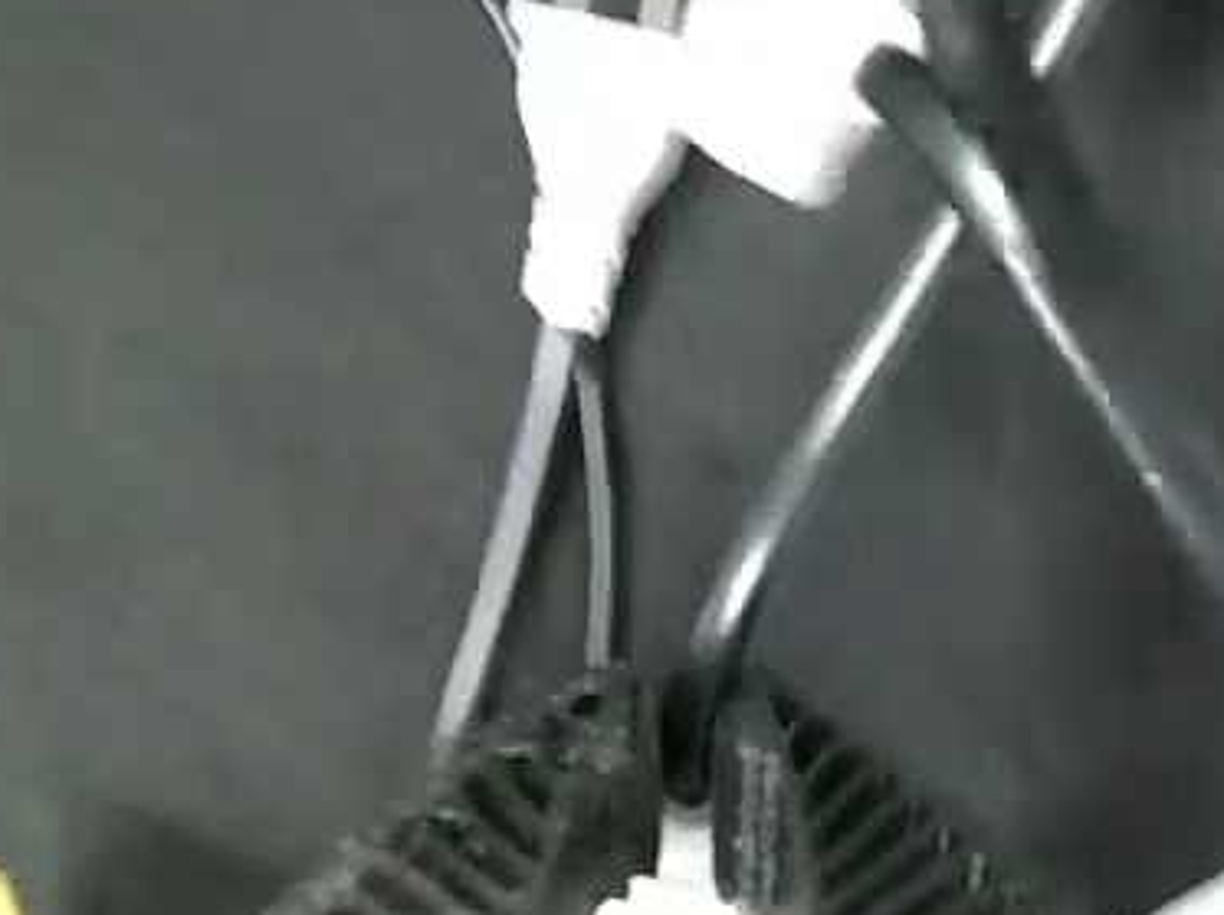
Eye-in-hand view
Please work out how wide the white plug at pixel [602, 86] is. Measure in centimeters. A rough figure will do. 2
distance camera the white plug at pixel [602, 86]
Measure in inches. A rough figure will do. 8
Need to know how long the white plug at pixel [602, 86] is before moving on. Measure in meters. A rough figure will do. 0.04
